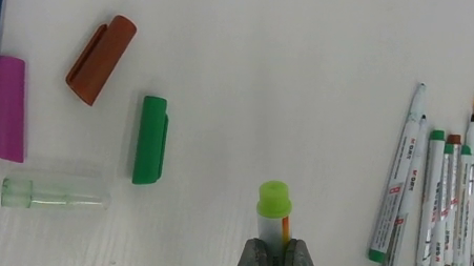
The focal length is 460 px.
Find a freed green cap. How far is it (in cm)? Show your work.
Position in the image: (275, 206)
Edge pixels: (274, 181), (274, 218)
Size in the image = 218 − 181 = 37 px
True size ≈ 1.1 cm
Distance = focal length × true size ÷ size in the image = 460 × 1.1 ÷ 37 = 13.7 cm
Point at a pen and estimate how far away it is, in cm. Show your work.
Position in the image: (390, 204)
Edge pixels: (375, 261), (423, 84)
Size in the image = √((423 − 375)² + (261 − 84)²) = 183 px
True size ≈ 13.0 cm
Distance = focal length × true size ÷ size in the image = 460 × 13.0 ÷ 183 = 32.7 cm
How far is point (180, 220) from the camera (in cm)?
23.5
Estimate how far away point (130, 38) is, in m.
0.20
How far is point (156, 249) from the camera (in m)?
0.23
